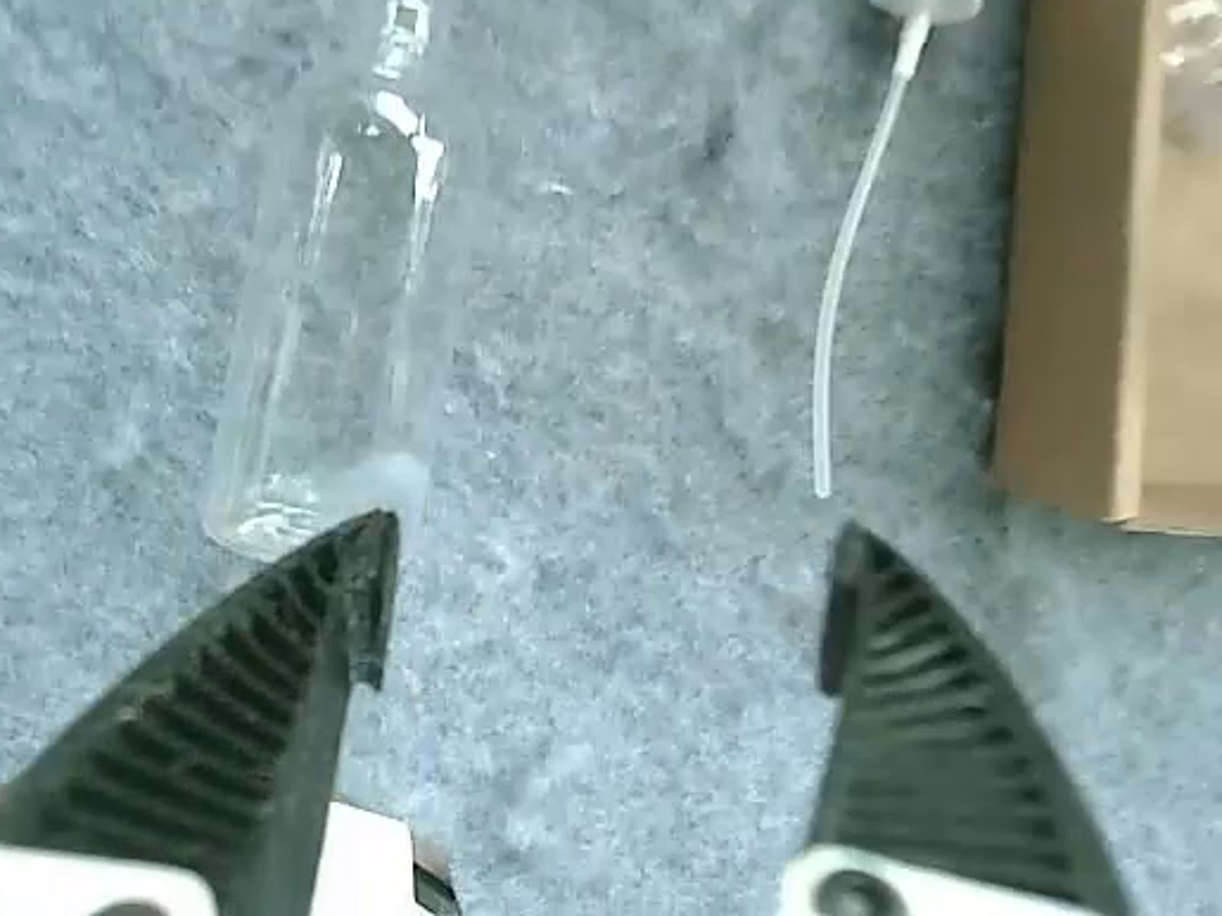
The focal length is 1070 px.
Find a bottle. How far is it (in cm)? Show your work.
Location: (345, 321)
Opposite edges: (256, 254), (452, 289)
Size in pixels = sqrt((452 - 256)^2 + (289 - 254)^2) = 199 px
True size: about 4.2 cm
Distance = focal length * true size / size in pixels = 1070 * 4.2 / 199 = 22.6 cm
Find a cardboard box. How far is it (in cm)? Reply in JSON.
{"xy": [1109, 430], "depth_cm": 20.3}
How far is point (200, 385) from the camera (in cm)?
22.9
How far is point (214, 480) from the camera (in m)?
0.230
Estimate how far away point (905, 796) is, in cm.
8.5
